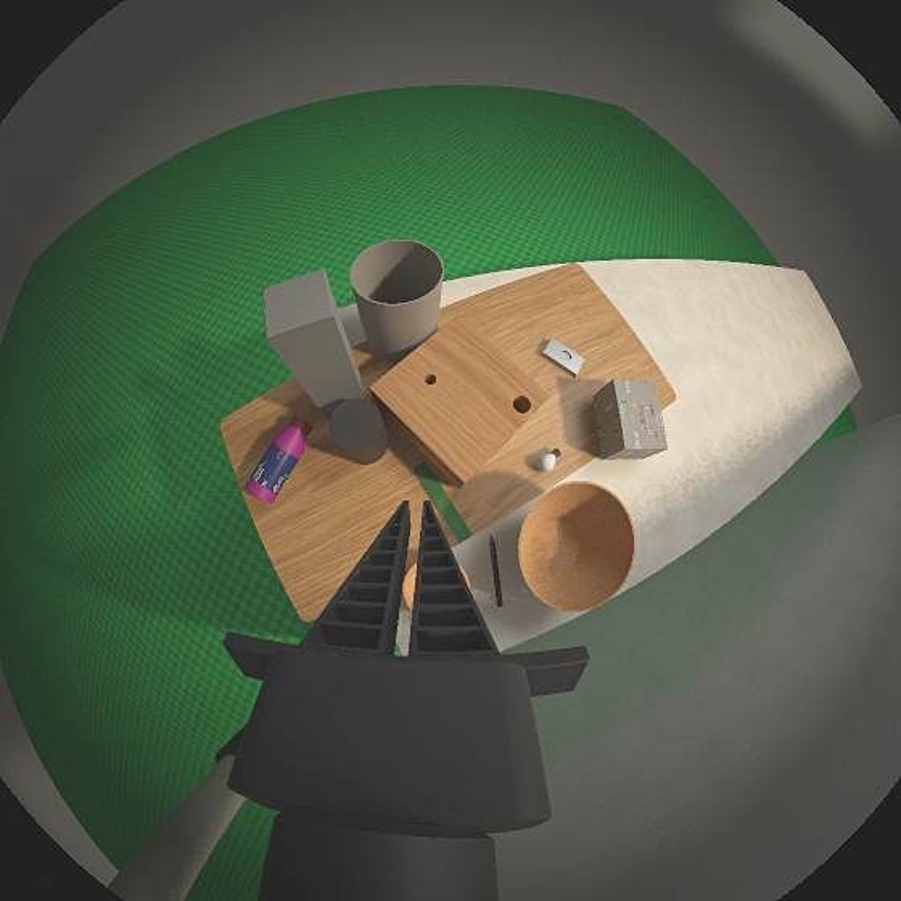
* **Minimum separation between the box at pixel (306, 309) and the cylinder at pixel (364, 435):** 0.012 meters
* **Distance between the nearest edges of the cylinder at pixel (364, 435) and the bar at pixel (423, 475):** 0.042 meters
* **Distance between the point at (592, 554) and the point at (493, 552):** 0.136 meters
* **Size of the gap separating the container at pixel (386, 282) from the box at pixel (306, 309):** 0.036 meters
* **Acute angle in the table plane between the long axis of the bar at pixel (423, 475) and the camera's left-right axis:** 58°
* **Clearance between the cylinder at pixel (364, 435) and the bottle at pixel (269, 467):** 0.041 meters
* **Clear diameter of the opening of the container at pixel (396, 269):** 0.108 meters
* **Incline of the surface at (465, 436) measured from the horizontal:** 0°
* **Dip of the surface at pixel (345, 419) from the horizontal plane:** 0°
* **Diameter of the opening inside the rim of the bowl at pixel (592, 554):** 0.148 meters
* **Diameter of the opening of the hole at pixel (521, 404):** 0.024 meters
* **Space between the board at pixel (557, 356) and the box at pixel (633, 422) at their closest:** 0.041 meters
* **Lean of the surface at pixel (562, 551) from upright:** 90°
